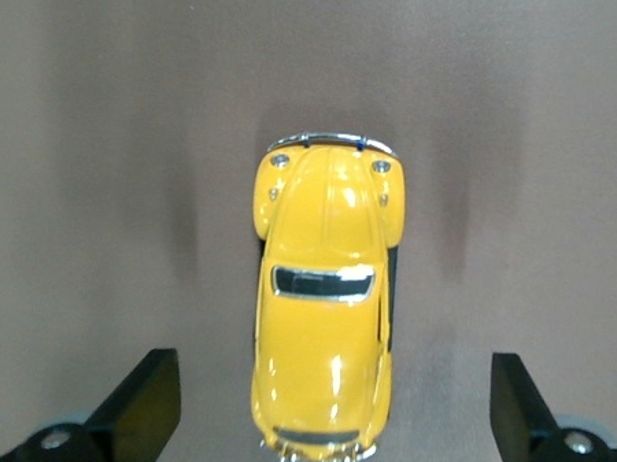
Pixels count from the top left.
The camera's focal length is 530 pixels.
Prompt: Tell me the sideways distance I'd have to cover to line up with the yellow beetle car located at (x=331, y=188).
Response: left: 0.2 centimetres

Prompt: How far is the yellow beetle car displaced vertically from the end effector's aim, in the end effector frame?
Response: up: 5.5 centimetres

